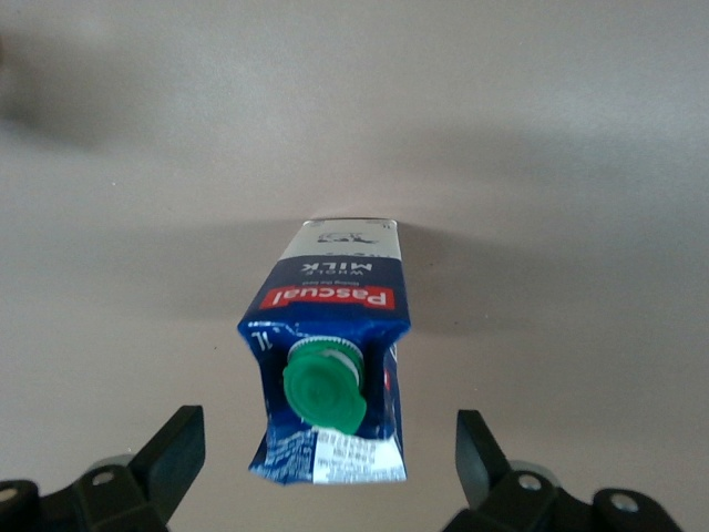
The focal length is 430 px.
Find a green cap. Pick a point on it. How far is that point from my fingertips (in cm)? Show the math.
Where the fingertips would meet: pixel (331, 433), depth ≈ 16.4 cm
Green cap: pixel (324, 374), depth ≈ 15.6 cm
Ahead = object depth − fingertip depth = 15.6 − 16.4 = -0.8 cm
Right of the fingertips ≈ -0.2 cm
Down from the fingertips ≈ -2.5 cm
Distance = √(ahead² + right² + down²) = √((-0.8)² + (-0.2)² + (-2.5)²) = 2.6 cm
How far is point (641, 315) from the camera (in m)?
0.364
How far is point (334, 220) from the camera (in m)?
0.342
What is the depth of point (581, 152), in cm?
32.4
